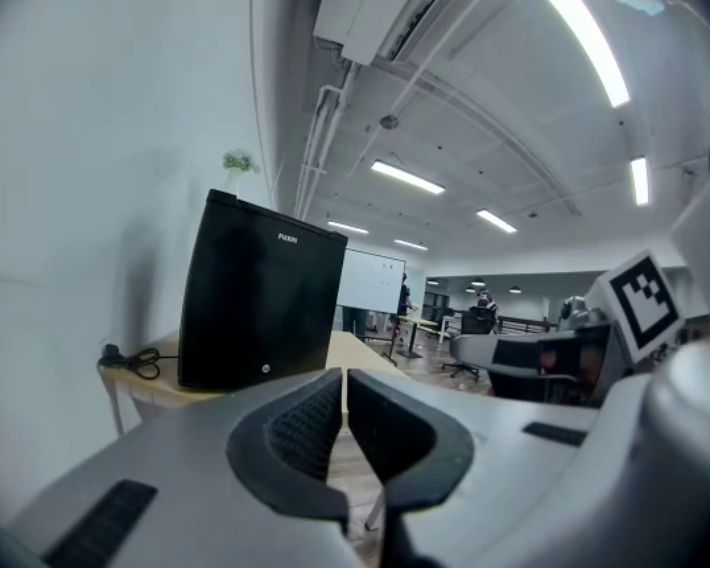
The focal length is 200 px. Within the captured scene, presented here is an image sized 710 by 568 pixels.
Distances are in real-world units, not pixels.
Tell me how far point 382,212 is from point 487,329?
13.829ft

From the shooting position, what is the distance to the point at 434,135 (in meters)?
2.602

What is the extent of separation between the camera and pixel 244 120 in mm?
898

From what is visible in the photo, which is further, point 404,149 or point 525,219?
point 525,219

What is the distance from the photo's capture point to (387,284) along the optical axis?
326.7 centimetres

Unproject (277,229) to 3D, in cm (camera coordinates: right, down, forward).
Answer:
(-19.4, -13.7, 46.7)

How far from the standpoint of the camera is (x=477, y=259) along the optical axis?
5135mm

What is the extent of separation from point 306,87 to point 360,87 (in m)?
0.715

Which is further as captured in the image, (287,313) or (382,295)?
(382,295)

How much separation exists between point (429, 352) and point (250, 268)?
442.4 centimetres

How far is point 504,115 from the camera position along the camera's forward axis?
1.687m

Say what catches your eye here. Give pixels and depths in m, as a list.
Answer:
- fridge (258, 308): 0.459 m

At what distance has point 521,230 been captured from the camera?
4717 millimetres

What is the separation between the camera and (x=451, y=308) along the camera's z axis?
5.383 metres

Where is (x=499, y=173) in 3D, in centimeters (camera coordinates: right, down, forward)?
(282.3, -207.7, 307.3)

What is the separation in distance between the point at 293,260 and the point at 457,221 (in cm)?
607.6

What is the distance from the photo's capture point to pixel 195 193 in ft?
2.182
